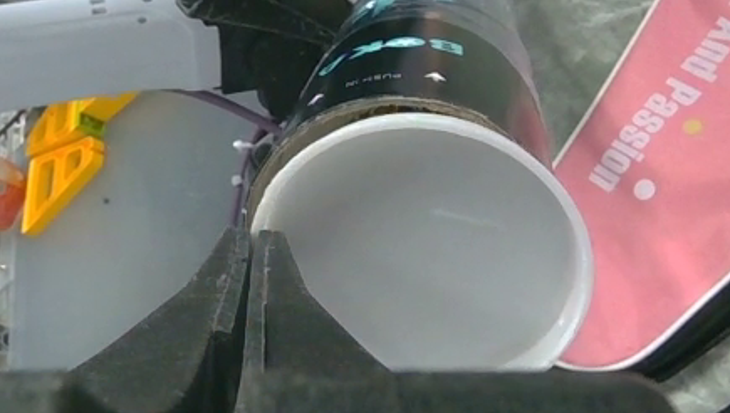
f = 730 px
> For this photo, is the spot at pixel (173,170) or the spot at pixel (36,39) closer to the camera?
The spot at pixel (36,39).
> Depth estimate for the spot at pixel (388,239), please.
0.144m.
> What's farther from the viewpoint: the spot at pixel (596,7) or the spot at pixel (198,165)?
The spot at pixel (198,165).
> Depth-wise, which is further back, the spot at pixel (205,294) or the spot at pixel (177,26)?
The spot at pixel (177,26).
